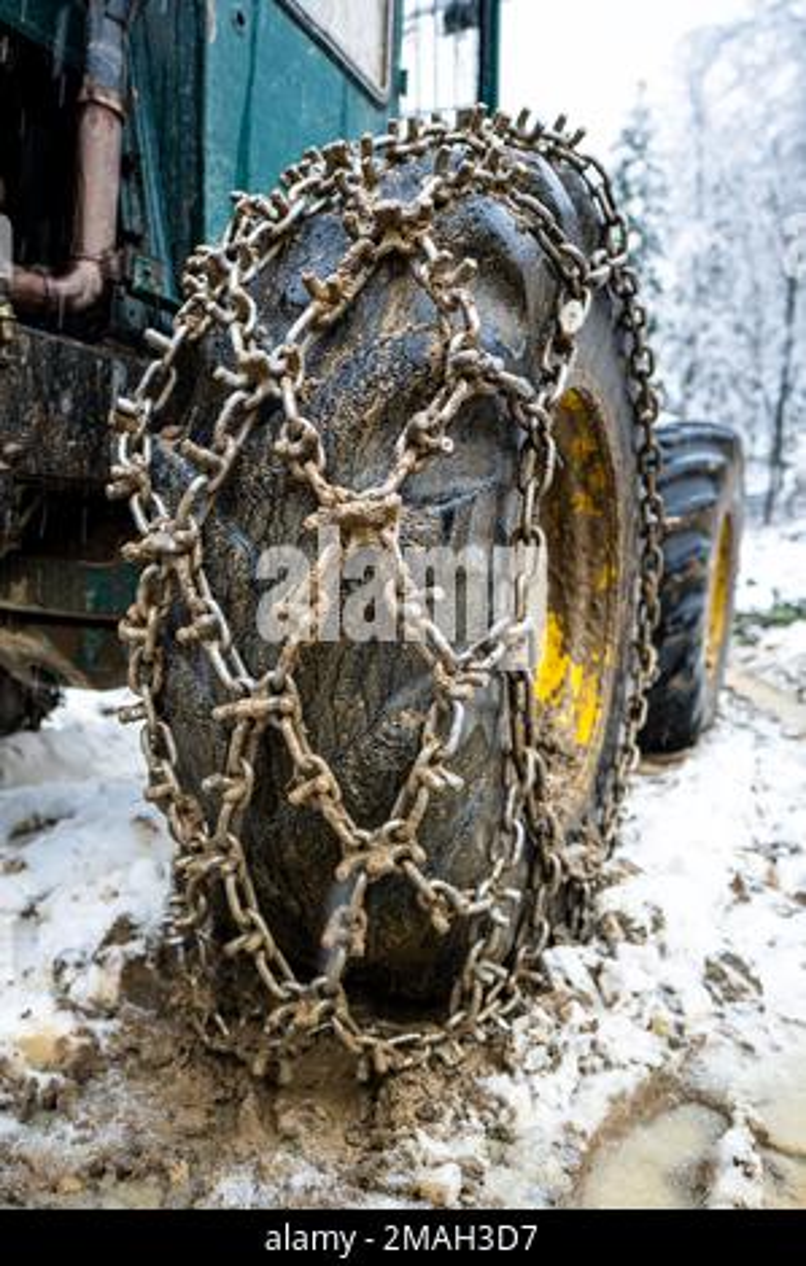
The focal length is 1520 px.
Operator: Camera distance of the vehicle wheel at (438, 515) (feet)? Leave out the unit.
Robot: 9.5
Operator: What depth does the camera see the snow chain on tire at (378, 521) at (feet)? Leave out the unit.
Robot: 9.2
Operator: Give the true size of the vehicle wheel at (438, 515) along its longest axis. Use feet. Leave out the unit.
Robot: 5.4
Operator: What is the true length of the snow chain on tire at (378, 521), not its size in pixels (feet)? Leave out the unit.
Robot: 6.0
